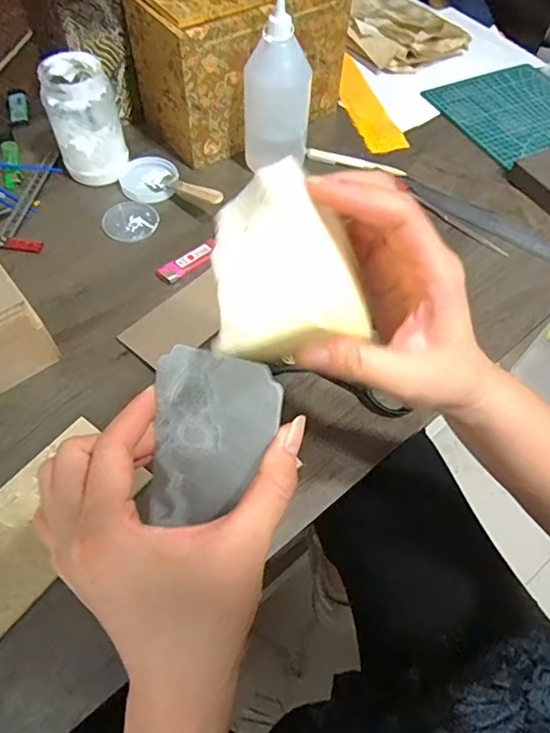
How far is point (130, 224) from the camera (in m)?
0.583
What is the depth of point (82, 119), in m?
0.559
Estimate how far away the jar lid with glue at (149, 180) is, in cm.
62.8
